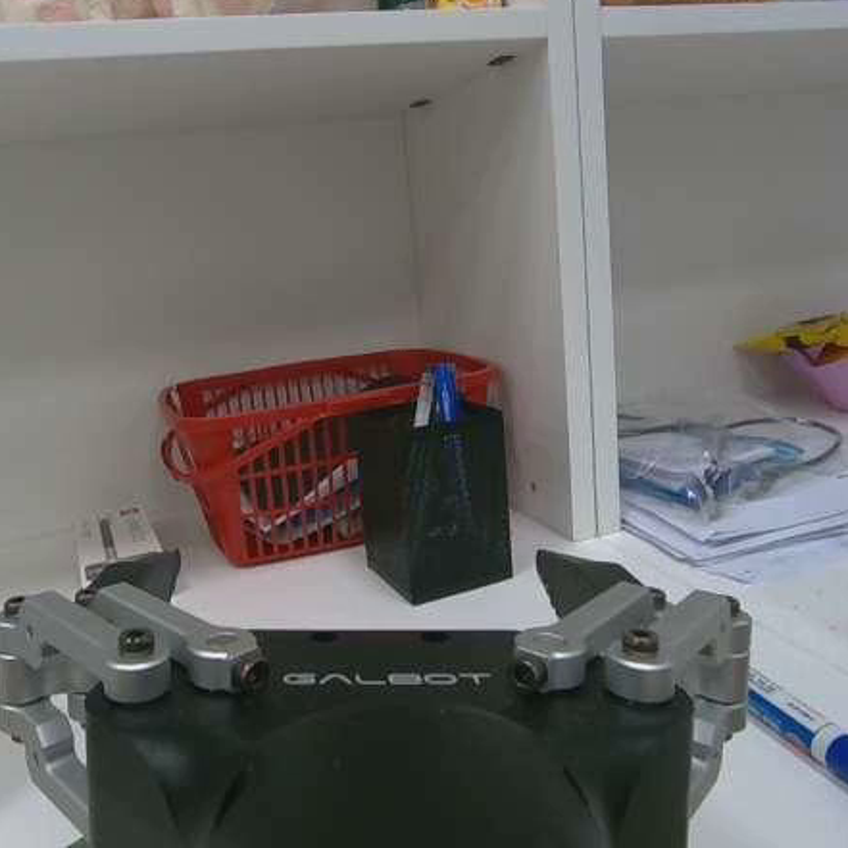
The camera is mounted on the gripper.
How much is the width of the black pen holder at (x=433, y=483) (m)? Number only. 0.092
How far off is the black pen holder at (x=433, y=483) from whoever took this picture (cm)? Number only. 44.9
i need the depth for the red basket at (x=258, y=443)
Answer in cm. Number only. 50.0
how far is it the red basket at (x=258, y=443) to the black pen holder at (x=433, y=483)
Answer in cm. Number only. 12.2
